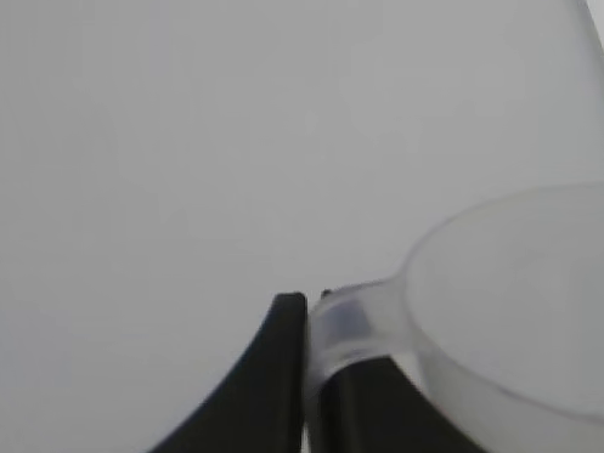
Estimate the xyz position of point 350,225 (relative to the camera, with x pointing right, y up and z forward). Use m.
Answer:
(0.037, 0.001, 0.476)

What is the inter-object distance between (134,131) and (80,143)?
42 millimetres

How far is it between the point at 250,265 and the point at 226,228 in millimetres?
34

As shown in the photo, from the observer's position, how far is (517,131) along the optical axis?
0.493 m

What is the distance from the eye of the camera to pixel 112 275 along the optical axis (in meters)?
0.480

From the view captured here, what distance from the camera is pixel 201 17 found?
51.2 centimetres

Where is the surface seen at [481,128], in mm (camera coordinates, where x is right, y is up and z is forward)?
(143, 78, 493)

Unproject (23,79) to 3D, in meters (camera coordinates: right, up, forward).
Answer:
(-0.220, 0.116, 0.498)

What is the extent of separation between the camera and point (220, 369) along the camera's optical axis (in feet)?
1.544

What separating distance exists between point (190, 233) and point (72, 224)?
8.9 centimetres

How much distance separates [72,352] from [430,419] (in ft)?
1.445

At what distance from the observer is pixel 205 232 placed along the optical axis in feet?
1.595

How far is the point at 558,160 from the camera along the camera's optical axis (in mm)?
491

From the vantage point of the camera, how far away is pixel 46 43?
0.503 m

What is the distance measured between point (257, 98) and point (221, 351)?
0.199m

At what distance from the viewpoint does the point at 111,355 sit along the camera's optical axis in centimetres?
47.5

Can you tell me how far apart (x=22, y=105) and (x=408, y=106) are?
304mm

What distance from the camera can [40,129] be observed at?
19.38 inches
